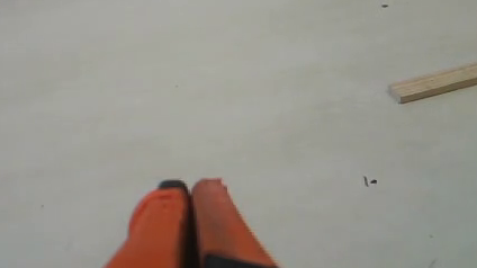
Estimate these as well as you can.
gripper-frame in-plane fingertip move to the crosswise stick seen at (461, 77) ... 20.6 cm to the right / 8.0 cm down
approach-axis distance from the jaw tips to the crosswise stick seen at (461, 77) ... 29.2 cm
